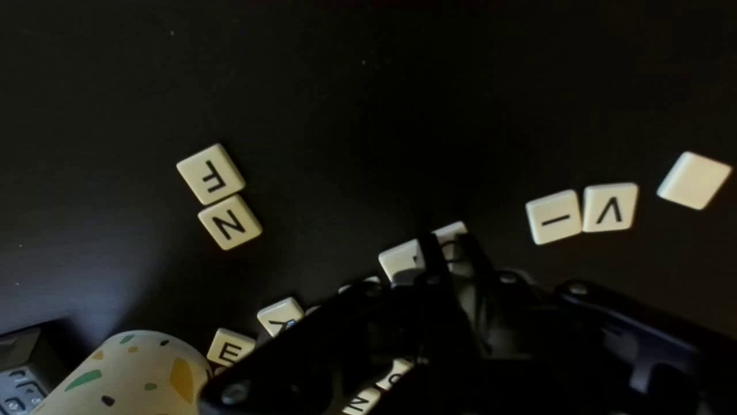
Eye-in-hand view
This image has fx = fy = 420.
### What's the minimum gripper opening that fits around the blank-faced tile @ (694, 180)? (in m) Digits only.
0.02

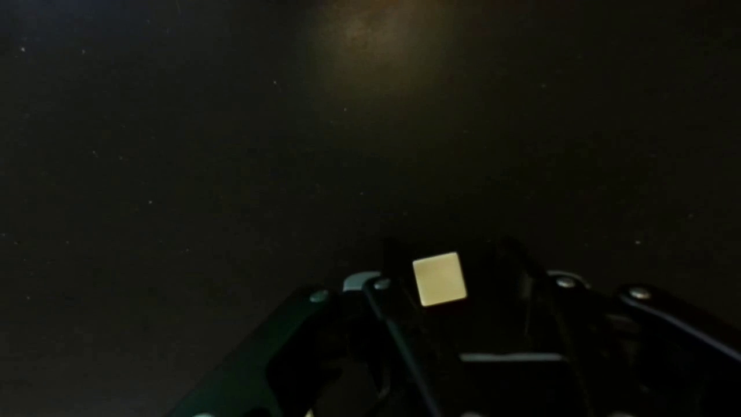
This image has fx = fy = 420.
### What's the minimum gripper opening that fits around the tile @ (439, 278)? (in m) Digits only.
0.02

